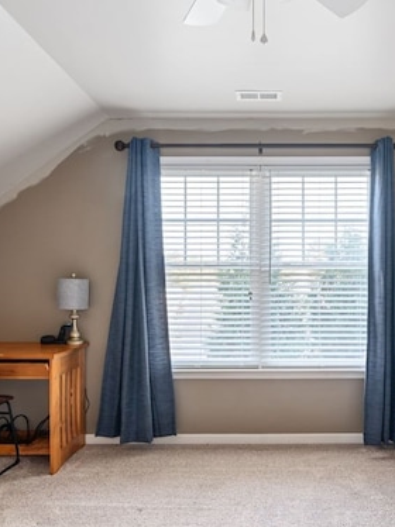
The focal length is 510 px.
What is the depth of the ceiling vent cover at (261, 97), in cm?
347.5
